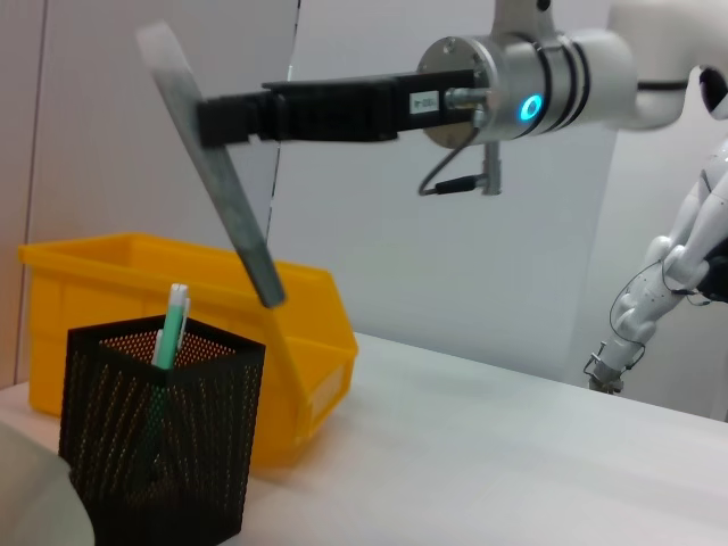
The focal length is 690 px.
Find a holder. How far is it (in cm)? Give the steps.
Location: (160, 437)
Edges: (60, 421), (252, 437)
Apparent size = sqrt((252 - 60)^2 + (437 - 421)^2) = 193 px
Real size: about 9.7 cm
Distance from the camera = focal length * real size / apparent size = 690 * 9.7 / 193 = 34.7 cm
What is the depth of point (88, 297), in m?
0.466
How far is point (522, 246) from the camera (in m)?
0.813
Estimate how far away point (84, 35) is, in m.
0.538
